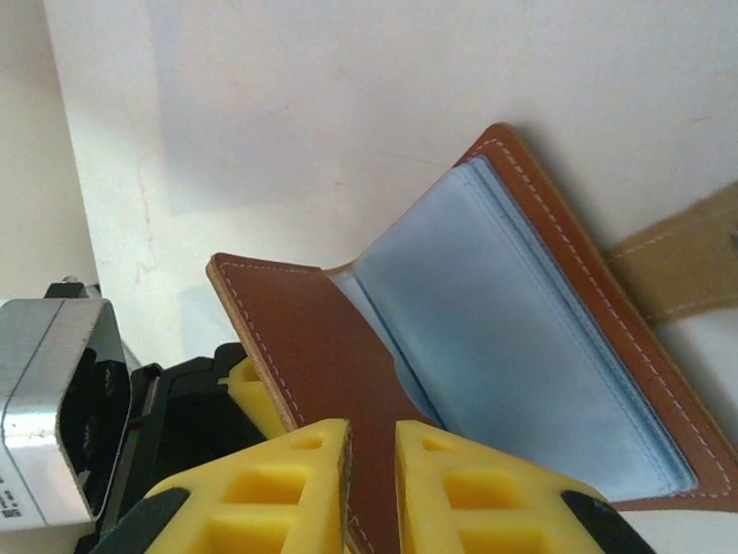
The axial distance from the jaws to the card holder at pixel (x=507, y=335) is 3.6 cm.
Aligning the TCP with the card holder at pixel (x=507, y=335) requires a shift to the right.
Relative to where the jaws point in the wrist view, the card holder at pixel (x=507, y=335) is 0.2 cm up.
